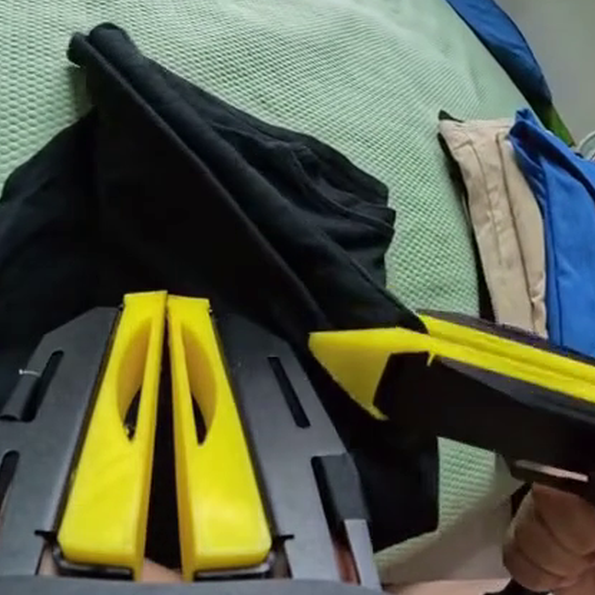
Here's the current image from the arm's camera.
So how far away from us is pixel column 410, row 255 in this picture? (in m) Round it. Number only.
Answer: 0.49
What depth does the camera see pixel column 379, row 48 at? (in m) Round it. Number only.
Answer: 0.70
Can you tell me whether pixel column 327, row 22 or pixel column 301, row 65 is closer to the camera?
Answer: pixel column 301, row 65
